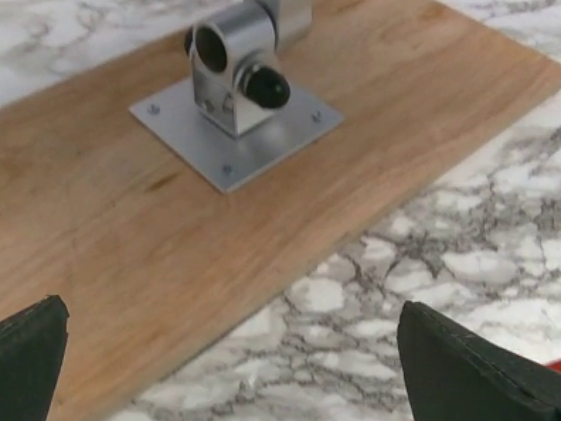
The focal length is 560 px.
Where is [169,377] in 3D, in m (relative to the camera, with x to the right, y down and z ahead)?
(-0.053, 0.079, 0.257)

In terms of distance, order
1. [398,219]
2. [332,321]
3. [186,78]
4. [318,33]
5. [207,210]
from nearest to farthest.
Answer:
1. [332,321]
2. [207,210]
3. [398,219]
4. [186,78]
5. [318,33]

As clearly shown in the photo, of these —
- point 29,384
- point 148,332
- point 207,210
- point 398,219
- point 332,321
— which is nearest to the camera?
point 29,384

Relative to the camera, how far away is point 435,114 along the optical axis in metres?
0.375

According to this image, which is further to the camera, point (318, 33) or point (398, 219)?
point (318, 33)

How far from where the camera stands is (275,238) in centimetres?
29.9

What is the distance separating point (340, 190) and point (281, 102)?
60 mm

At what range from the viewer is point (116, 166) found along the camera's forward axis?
1.080 ft

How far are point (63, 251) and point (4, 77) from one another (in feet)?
0.622

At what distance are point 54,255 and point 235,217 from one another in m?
0.098

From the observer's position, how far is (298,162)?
0.338 meters

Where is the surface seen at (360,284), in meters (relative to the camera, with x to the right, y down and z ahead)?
(0.043, 0.040, 0.297)

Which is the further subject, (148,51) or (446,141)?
(148,51)

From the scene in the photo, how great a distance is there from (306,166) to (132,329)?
5.62 inches

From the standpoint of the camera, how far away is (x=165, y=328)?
0.259 m

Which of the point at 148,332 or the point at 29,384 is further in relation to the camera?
the point at 148,332

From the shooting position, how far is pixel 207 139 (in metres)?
0.344

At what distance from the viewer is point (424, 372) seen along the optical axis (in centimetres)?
12.8

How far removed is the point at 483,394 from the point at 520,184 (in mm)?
285

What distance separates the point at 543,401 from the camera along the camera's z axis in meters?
0.082

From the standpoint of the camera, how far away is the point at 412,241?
31.9cm

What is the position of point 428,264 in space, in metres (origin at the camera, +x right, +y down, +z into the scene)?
(0.081, 0.030, 0.308)

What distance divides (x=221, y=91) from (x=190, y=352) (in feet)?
0.499
